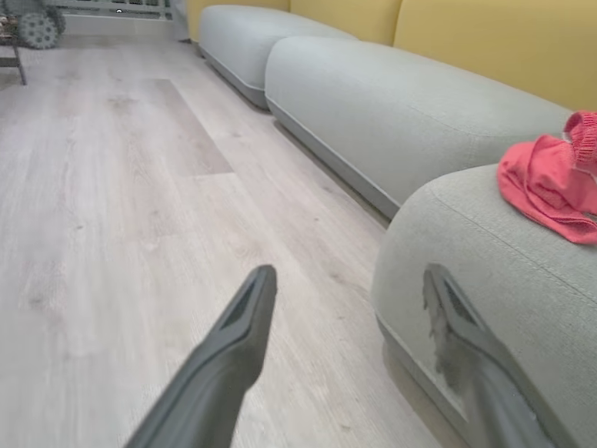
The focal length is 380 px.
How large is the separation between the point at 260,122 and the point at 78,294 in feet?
3.779

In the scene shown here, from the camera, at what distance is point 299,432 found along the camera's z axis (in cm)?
55.4

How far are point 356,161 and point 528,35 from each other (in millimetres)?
733

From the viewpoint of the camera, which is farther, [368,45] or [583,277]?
[368,45]

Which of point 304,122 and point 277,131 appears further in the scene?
point 277,131

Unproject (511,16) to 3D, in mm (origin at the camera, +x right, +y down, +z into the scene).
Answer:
(723, -718, 1190)

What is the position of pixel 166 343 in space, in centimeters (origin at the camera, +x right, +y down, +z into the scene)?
(-22.6, 20.7, 68.7)

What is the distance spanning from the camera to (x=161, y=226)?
3.264 feet

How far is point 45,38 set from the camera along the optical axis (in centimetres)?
265.4

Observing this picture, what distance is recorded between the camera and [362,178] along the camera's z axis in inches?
41.75

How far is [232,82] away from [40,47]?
1483mm

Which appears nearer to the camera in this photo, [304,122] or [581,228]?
[581,228]

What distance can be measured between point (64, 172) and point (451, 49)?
144.1 cm

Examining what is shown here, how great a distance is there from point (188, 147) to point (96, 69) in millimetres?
1250

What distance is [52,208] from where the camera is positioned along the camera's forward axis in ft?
3.401

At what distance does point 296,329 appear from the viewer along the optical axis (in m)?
0.725

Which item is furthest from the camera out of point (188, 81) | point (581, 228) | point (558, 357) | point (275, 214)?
point (188, 81)

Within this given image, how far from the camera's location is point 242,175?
4.181ft

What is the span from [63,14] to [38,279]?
3.237m

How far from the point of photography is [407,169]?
863 mm

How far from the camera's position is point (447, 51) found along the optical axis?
1494 millimetres

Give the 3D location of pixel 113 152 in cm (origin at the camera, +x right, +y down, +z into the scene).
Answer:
(-60.8, -23.9, 135.2)

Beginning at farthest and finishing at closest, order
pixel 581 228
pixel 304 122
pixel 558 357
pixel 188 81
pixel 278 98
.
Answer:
1. pixel 188 81
2. pixel 278 98
3. pixel 304 122
4. pixel 581 228
5. pixel 558 357
